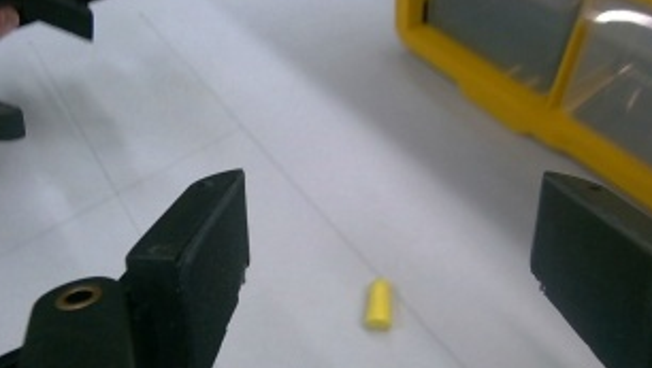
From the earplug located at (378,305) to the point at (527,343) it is 73 mm.
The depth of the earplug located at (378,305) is 224 mm.
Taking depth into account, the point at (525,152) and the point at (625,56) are 82 mm apart.
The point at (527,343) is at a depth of 217 mm.
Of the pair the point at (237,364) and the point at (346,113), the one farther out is the point at (346,113).
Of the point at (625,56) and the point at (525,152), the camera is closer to the point at (625,56).
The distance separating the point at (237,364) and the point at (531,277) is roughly 155 mm.
